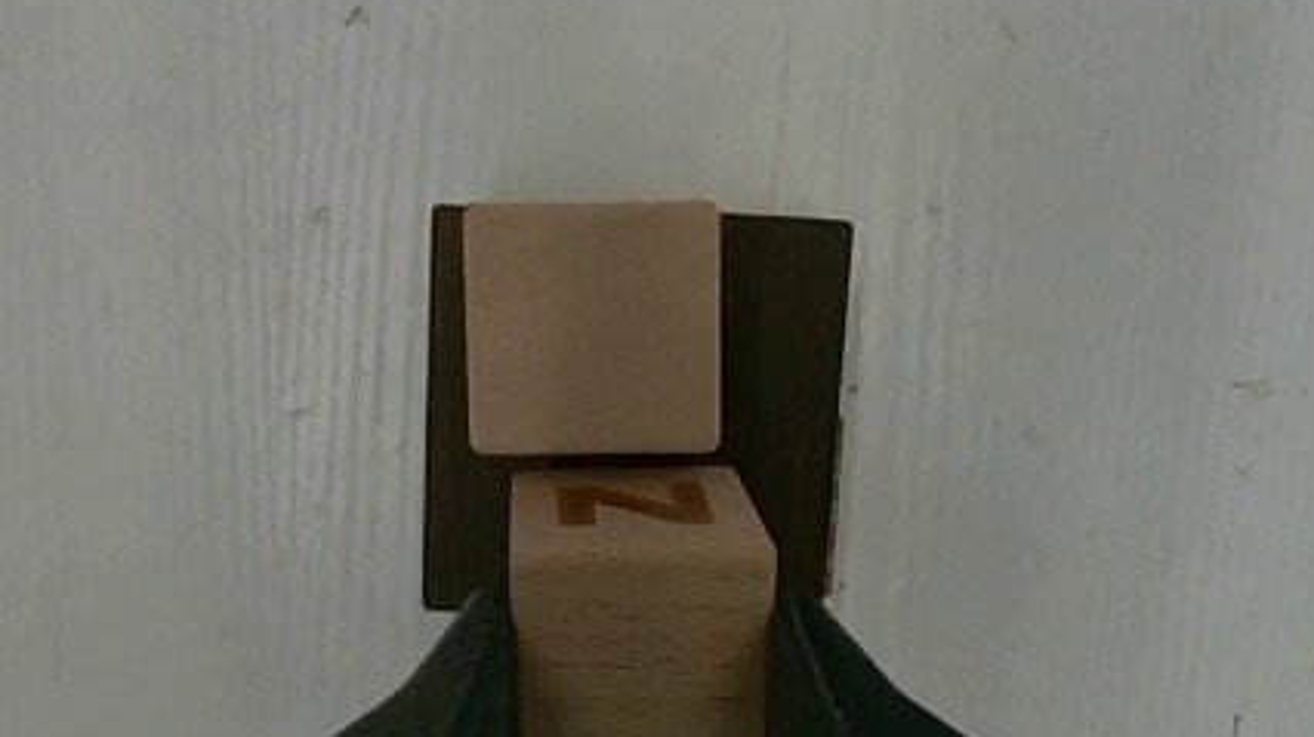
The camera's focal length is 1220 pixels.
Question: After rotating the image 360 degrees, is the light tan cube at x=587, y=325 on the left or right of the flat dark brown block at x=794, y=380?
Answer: Left.

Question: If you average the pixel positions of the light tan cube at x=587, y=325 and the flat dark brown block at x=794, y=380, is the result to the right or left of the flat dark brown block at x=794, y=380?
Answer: Left.

